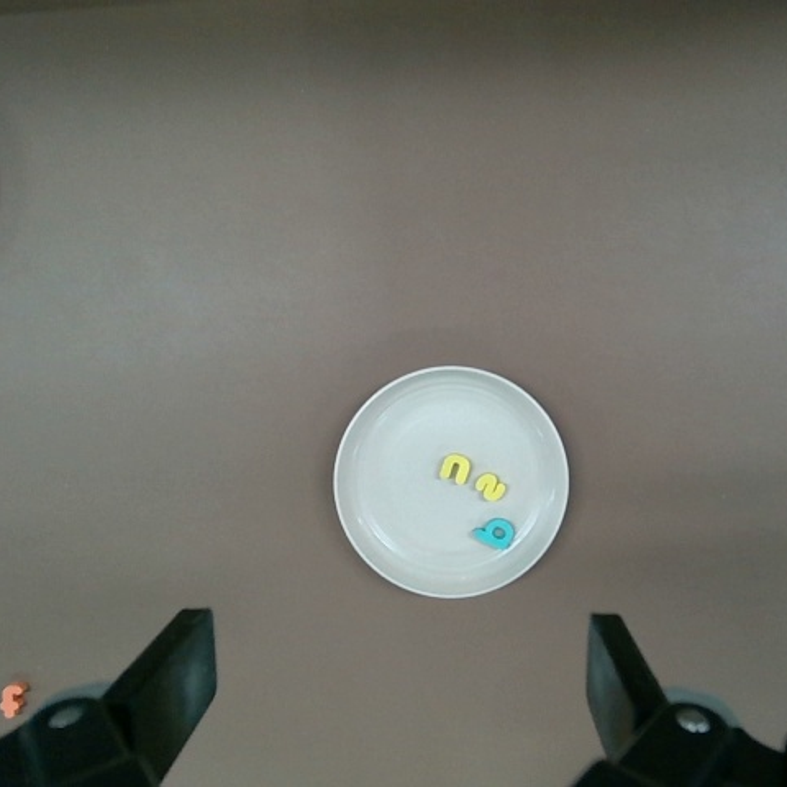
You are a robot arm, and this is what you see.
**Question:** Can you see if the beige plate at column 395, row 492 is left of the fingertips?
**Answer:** yep

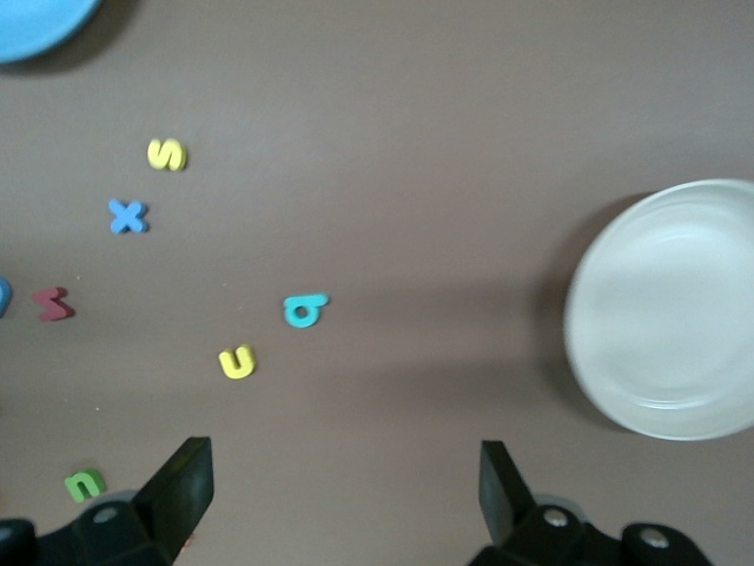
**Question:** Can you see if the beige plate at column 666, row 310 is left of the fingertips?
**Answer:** nope

